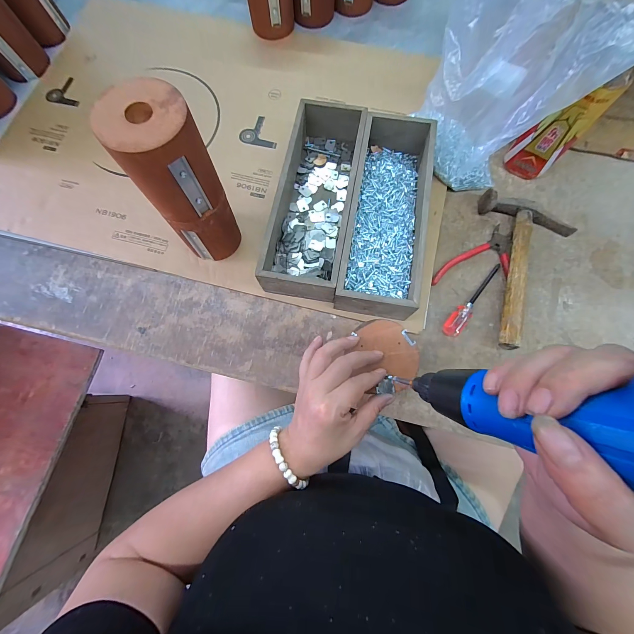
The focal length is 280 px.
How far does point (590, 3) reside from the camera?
0.874ft

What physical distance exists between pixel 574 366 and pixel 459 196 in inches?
16.27

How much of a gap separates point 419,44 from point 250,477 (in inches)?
28.77

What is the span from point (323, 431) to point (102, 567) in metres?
0.210

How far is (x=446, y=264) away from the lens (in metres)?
0.417

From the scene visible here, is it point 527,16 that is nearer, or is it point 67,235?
point 527,16

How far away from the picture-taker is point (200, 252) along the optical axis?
400 mm

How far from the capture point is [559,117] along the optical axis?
1.212 ft

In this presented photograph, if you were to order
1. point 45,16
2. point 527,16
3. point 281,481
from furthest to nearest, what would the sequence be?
point 45,16 > point 527,16 > point 281,481

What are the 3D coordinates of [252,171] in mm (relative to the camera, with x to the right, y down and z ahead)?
(-104, -235, 458)

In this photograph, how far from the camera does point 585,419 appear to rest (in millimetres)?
116

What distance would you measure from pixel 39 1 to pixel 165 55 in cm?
22.8

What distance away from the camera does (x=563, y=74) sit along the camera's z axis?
301mm

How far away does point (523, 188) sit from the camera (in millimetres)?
457

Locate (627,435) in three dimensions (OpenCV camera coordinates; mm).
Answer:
(114, 44, 104)

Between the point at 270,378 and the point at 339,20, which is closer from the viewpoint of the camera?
the point at 270,378

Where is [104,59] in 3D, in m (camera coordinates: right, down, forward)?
(-0.381, -0.461, 0.508)

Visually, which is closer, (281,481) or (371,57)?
(281,481)

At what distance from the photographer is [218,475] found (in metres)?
0.281

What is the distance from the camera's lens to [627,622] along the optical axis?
0.174 metres

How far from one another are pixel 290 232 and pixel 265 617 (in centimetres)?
38.3

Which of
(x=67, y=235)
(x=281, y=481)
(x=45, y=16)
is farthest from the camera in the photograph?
(x=45, y=16)

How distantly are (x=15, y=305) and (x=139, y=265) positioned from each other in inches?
7.37
